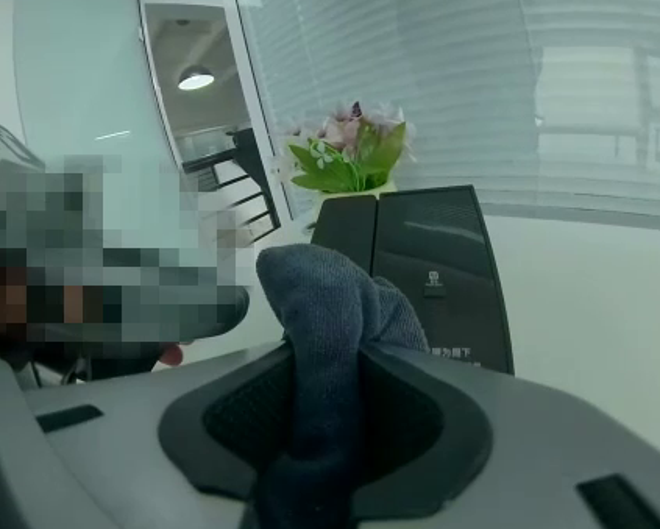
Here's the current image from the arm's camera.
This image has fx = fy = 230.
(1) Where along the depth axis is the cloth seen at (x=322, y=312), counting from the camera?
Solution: 0.102 m
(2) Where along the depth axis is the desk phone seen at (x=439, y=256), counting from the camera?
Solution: 0.135 m
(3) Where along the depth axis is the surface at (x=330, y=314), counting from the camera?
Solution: 0.102 m
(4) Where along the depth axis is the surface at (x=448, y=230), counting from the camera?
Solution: 0.142 m
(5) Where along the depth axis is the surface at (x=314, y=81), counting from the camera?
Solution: 0.379 m
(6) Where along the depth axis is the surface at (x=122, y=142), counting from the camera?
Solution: 0.853 m
